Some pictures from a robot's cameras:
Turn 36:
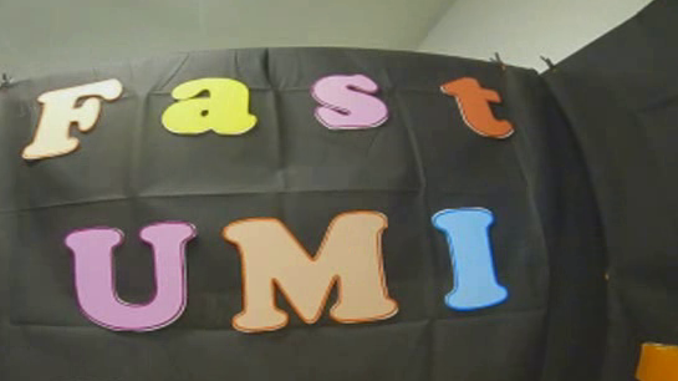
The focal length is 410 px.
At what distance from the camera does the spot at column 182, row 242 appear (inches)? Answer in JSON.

{"estimate_in": 18.8}

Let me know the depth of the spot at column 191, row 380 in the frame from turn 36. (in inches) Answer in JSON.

{"estimate_in": 16.5}

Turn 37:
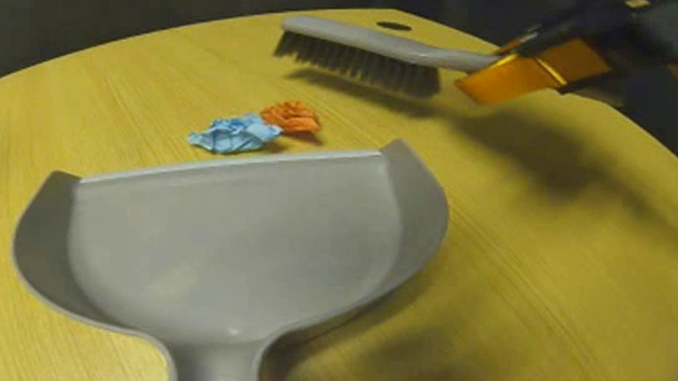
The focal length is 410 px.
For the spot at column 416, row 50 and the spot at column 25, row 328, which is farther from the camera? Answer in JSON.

{"estimate": "spot at column 416, row 50"}

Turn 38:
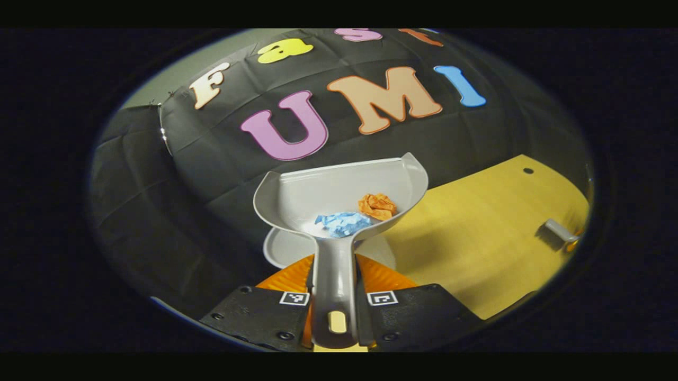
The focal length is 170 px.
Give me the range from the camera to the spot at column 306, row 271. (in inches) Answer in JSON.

{"estimate_in": 3.9}

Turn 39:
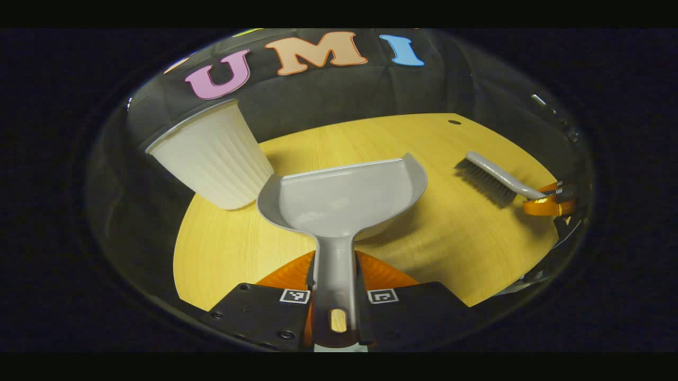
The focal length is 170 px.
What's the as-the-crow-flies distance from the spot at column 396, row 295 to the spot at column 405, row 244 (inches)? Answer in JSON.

{"estimate_in": 6.2}

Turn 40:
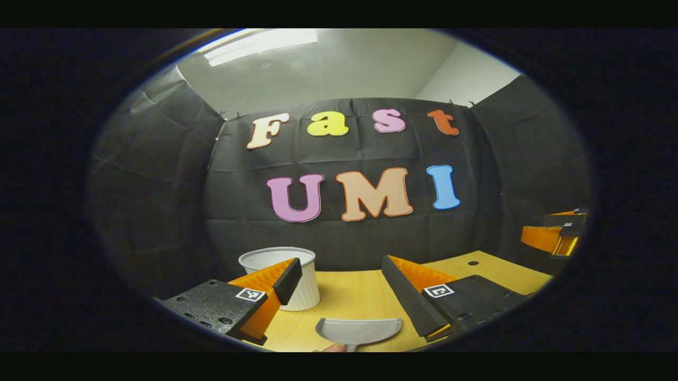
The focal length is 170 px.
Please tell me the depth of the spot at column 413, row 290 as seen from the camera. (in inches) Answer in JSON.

{"estimate_in": 3.0}

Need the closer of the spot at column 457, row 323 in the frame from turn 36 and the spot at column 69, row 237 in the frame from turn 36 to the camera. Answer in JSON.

{"estimate": "spot at column 69, row 237 in the frame from turn 36"}

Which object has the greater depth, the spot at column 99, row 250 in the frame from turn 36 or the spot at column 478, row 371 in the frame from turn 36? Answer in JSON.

{"estimate": "spot at column 478, row 371 in the frame from turn 36"}

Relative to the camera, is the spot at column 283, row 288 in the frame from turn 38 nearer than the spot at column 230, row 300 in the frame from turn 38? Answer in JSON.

{"estimate": false}

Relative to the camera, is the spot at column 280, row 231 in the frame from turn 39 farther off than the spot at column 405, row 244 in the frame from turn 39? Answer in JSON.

{"estimate": true}

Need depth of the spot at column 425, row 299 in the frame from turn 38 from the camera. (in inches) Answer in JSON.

{"estimate_in": 2.3}

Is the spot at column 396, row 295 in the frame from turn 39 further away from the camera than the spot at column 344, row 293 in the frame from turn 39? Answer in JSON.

{"estimate": false}

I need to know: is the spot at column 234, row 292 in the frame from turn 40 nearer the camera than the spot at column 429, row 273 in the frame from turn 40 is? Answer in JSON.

{"estimate": true}

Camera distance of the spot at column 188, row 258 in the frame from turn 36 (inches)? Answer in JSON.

{"estimate_in": 18.6}

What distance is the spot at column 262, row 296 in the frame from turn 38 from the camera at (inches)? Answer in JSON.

{"estimate_in": 2.4}

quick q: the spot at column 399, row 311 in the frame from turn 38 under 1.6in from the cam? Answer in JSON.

{"estimate": false}

